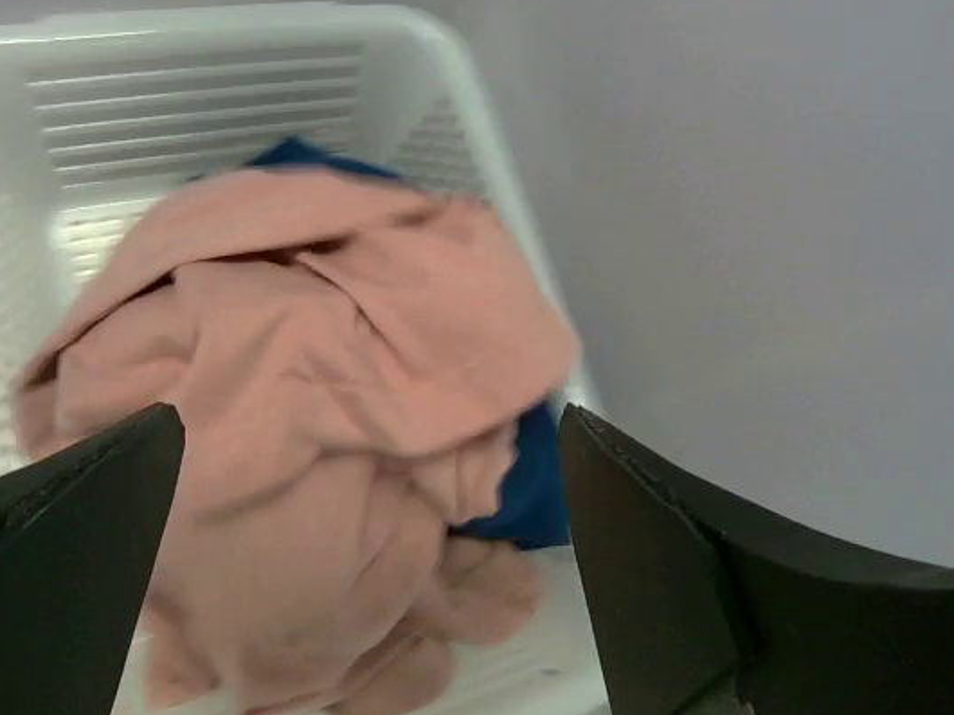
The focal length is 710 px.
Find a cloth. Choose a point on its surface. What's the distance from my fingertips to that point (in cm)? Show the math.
Where the fingertips would meet: pixel (368, 424), depth ≈ 14.9 cm
Cloth: pixel (348, 384), depth ≈ 25.7 cm
Forward = object depth - fingertip depth = 25.7 - 14.9 = 10.8 cm
Right of the fingertips ≈ -1.2 cm
Down from the fingertips ≈ -0.2 cm
Distance = √(forward² + right² + down²) = √(10.8² + (-1.2)² + (-0.2)²) = 10.9 cm
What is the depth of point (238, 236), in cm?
26.6
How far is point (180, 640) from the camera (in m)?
0.262
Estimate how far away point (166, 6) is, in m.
0.329
